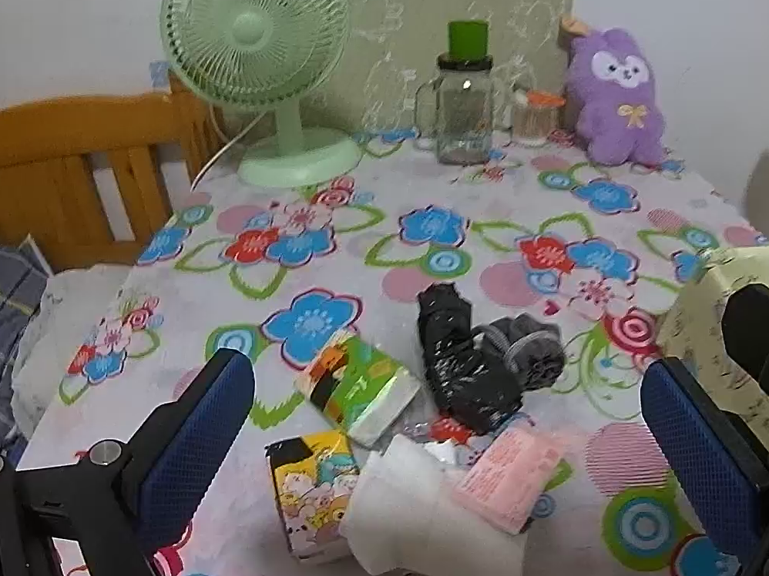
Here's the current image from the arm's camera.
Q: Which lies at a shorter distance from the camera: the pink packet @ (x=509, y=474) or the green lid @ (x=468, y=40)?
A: the pink packet
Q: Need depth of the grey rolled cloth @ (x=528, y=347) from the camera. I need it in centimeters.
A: 29.7 cm
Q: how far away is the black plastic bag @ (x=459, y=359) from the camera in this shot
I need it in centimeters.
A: 28.9 cm
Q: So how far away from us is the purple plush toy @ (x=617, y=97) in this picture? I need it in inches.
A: 24.3 in
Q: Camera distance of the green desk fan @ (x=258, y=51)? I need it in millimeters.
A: 447 mm
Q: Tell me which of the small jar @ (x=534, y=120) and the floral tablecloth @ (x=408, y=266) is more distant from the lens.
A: the small jar
